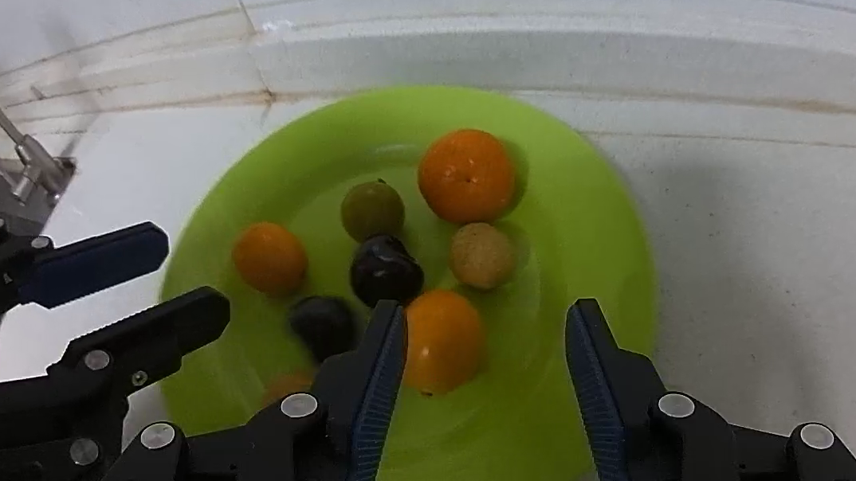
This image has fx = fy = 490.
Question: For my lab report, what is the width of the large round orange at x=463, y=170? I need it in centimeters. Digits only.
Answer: 4.0

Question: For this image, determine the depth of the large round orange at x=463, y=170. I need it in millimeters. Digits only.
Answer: 193

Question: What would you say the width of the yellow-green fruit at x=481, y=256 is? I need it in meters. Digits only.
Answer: 0.025

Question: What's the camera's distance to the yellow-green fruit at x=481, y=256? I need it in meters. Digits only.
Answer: 0.182

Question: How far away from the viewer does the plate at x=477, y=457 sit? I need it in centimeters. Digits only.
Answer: 14.7

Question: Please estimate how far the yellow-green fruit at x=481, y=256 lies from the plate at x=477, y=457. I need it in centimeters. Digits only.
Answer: 7.4

